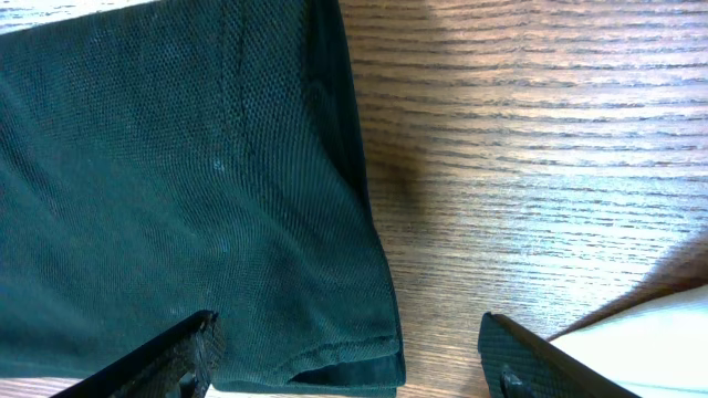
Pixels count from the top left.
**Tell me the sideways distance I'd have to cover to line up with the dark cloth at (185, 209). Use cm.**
Looks like 5.3 cm left.

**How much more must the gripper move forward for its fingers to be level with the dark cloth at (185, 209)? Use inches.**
Around 1.2 in to go.

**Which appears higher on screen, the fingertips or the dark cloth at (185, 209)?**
In the camera image, the dark cloth at (185, 209) appears higher than the fingertips.

